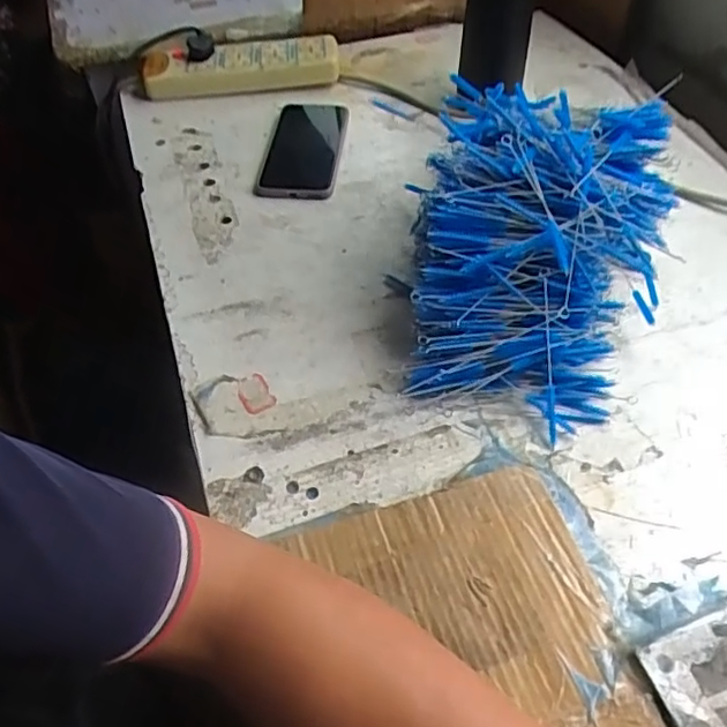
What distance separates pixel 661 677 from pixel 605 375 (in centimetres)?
21.8

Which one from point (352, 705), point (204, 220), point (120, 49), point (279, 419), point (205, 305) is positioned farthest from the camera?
point (120, 49)

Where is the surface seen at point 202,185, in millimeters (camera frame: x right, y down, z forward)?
(-169, -187, 702)

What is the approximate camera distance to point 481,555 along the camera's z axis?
42.5 cm

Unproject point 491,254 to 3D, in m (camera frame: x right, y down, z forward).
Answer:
(0.093, -0.079, 0.486)

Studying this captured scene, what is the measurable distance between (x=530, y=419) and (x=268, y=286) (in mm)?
255

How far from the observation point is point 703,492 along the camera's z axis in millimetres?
459

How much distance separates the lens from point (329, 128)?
749 mm

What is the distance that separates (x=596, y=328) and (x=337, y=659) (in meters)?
0.318

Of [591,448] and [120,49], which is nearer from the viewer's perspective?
[591,448]

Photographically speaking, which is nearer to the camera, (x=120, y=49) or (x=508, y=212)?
(x=508, y=212)

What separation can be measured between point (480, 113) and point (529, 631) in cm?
40.0

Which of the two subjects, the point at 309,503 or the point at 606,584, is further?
the point at 309,503

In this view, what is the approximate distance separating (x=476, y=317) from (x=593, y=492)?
0.148 metres

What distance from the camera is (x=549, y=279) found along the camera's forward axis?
19.39 inches

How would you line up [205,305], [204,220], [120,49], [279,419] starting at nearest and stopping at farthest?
[279,419]
[205,305]
[204,220]
[120,49]

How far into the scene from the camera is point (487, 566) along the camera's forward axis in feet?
1.380

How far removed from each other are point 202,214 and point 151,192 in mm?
68

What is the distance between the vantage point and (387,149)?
29.52 inches

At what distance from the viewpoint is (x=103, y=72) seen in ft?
2.838

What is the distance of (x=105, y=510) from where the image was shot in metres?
0.309

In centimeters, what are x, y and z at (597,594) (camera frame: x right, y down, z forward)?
(14.3, 14.1, 40.8)

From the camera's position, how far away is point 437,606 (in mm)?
406
